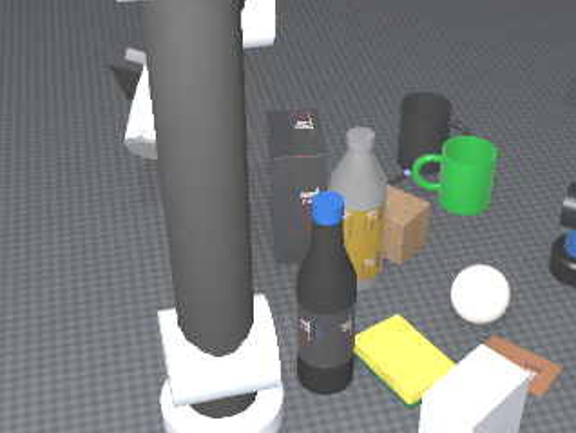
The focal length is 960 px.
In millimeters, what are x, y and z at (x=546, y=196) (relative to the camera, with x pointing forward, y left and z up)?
(1274, -349, 27)

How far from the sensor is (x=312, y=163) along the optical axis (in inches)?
42.66

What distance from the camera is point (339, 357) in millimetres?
970

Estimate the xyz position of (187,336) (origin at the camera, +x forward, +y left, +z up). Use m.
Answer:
(0.874, 0.090, -0.108)

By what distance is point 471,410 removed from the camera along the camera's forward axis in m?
0.854

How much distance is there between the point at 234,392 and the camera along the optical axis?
35.52 inches

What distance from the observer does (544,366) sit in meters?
1.022

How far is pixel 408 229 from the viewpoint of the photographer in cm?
113.9

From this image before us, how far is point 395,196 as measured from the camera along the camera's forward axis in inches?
46.12

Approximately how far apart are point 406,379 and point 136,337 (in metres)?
0.305

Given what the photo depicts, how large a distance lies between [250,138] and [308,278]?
511 mm

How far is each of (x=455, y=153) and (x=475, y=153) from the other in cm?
2.7

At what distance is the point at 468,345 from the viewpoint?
3.454ft

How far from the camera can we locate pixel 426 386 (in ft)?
3.199

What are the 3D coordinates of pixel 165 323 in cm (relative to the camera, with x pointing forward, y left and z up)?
(89.0, 11.2, -9.9)
